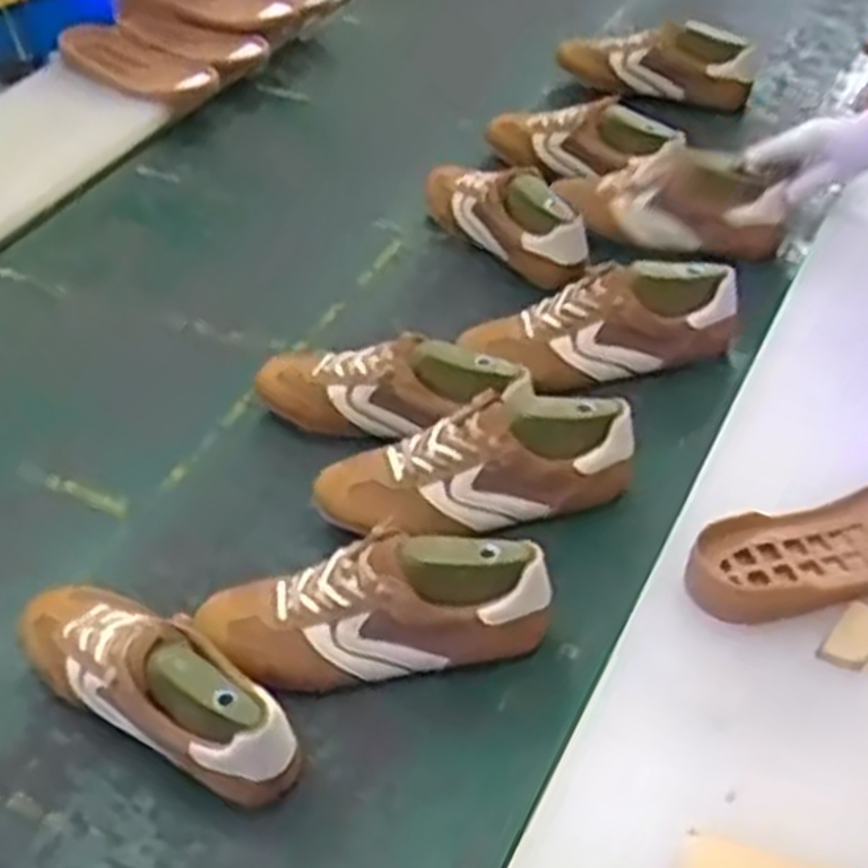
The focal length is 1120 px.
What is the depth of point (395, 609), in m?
0.773
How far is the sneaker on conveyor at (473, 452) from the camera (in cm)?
91.8
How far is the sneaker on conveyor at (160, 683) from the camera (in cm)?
79.6
